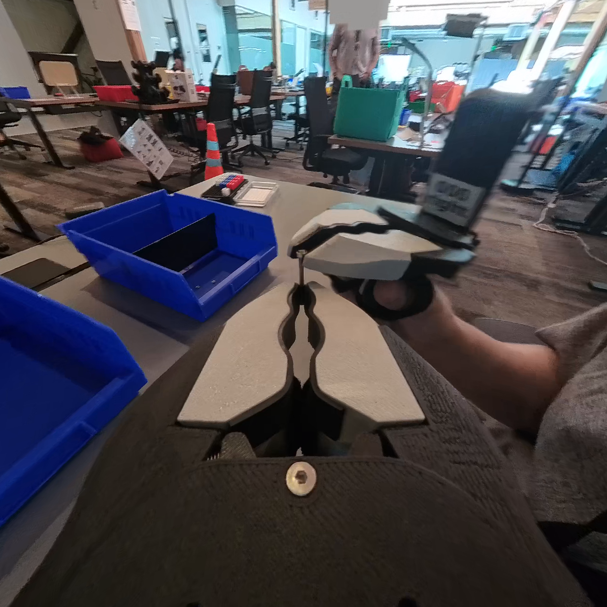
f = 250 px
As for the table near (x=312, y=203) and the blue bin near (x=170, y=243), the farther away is the table.
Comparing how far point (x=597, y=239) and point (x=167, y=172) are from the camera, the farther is point (x=167, y=172).
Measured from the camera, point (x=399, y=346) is 8.6 cm away.
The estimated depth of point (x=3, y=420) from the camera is 28.1 cm.
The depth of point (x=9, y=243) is 191.2 cm.
